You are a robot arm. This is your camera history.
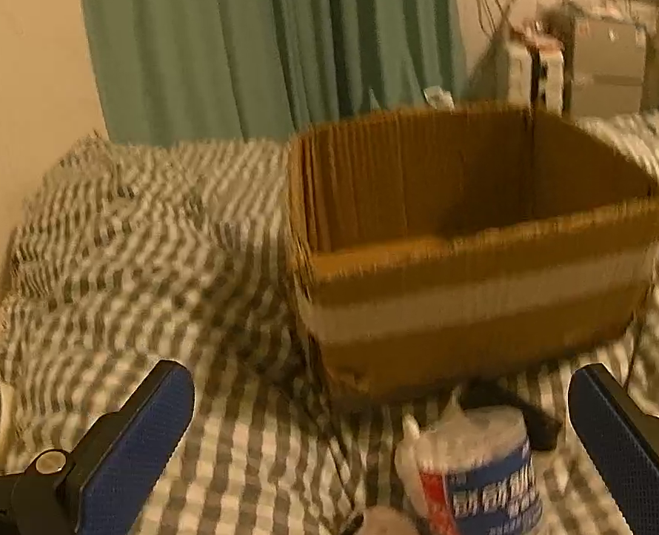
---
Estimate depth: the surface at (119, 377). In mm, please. Around 281 millimeters.
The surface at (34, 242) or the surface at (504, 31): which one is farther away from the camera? The surface at (504, 31).
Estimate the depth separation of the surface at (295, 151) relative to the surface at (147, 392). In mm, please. Around 291 millimeters.
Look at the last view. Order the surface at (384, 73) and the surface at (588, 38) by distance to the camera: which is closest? The surface at (588, 38).
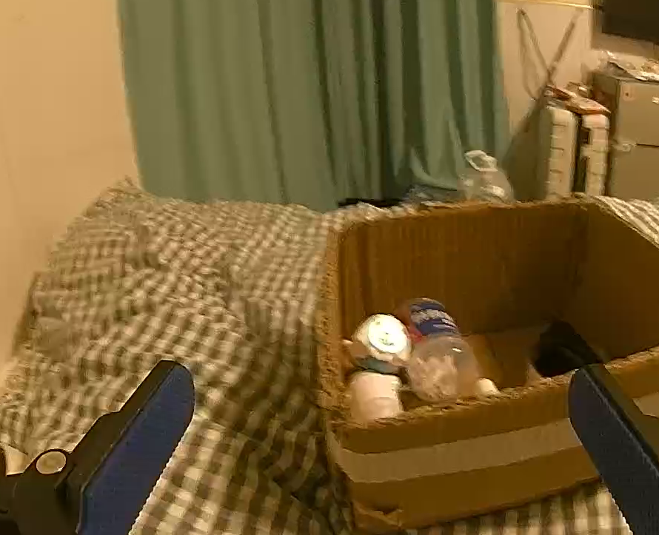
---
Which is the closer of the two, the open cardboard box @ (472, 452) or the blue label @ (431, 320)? The open cardboard box.
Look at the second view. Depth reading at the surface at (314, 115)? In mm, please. Around 2220 millimeters.
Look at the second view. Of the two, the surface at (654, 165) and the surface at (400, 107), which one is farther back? The surface at (400, 107).
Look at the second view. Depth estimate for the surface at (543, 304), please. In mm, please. Around 457 millimeters.
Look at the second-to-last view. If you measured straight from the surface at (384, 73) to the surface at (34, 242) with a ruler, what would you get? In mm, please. Around 2011 millimeters.
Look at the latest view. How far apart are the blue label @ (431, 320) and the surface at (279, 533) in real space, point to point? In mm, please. Around 232 millimeters.
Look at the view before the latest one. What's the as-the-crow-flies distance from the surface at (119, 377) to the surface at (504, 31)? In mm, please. Around 2383 millimeters.
